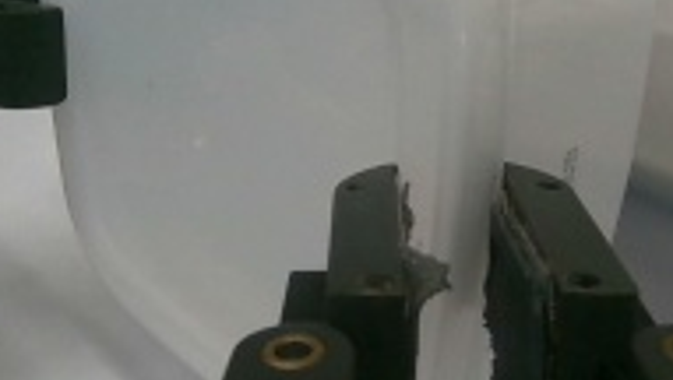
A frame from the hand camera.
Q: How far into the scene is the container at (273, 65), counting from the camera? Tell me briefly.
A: About 14.6 cm from the camera.
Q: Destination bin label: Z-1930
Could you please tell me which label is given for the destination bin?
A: Z-1930
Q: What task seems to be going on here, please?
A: Possibly gripping a whitish object's edge
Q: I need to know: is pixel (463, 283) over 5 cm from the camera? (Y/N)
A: Y
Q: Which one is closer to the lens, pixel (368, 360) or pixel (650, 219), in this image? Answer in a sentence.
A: Pixel (368, 360) is in front.
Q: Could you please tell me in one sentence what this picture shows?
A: It shows a close view of a dark two-fingered gripper with its jaws open in front of a smooth, whitish, translucent-looking object.
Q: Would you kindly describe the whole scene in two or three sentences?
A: Two dark gripper fingers with worn, ragged inner pads reach up from the lower part of the view. Behind them is a large, smooth, whitish object with a rounded corner, and the surroundings are pale and blurry. Another dark part pokes in at the upper left.
